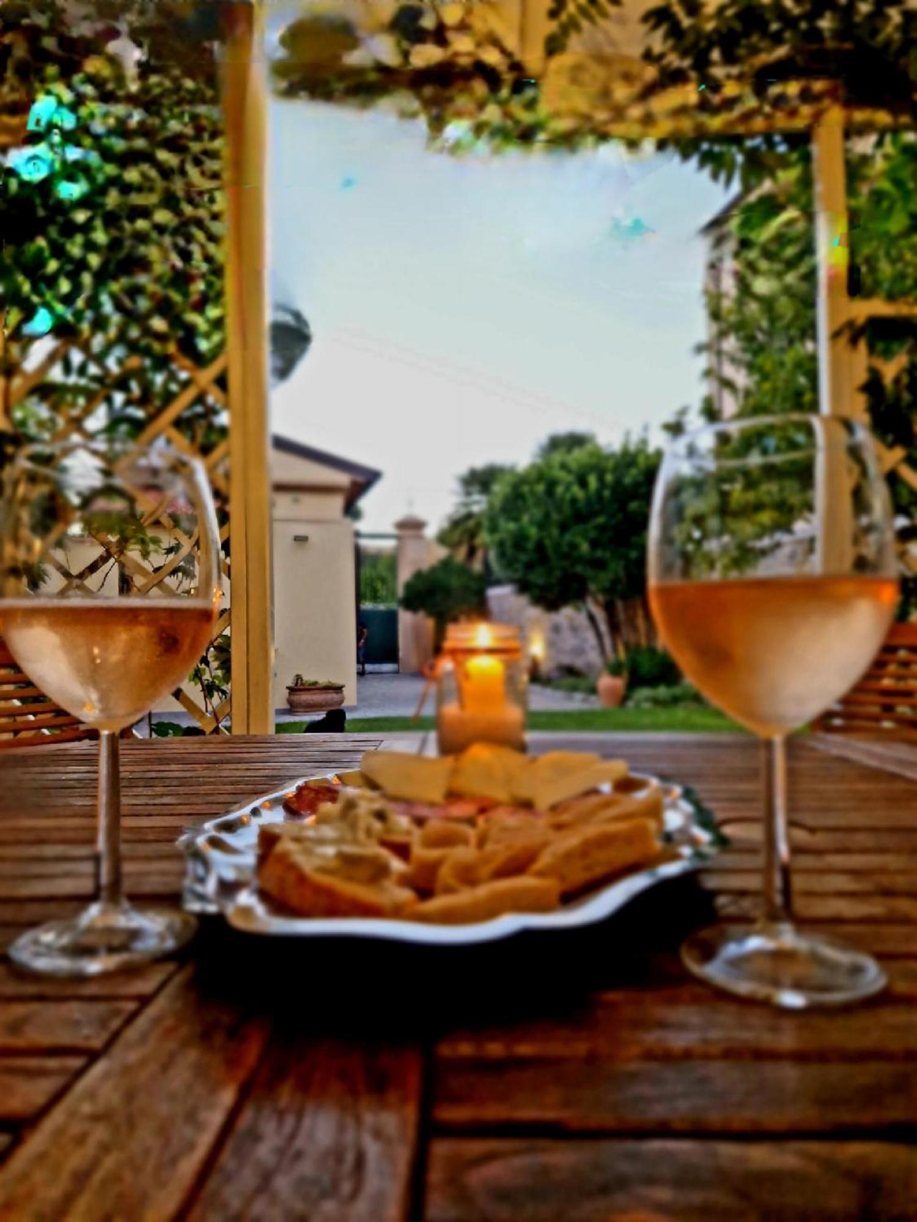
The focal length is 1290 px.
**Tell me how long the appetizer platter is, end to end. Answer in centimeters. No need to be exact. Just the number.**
26

